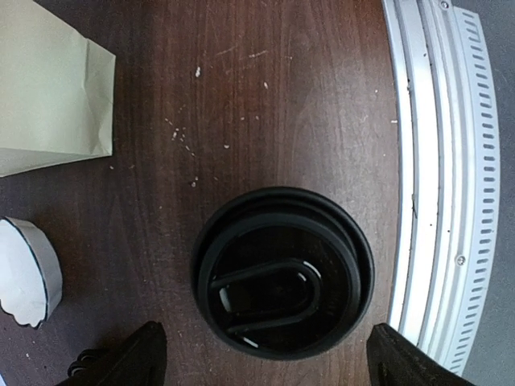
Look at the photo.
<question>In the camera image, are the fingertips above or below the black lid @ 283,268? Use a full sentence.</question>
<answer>In the camera image, the fingertips are below the black lid @ 283,268.</answer>
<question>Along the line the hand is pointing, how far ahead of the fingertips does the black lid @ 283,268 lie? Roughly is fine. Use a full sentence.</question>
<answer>The gripper's remaining advance to be level with the black lid @ 283,268 is 1 in.</answer>
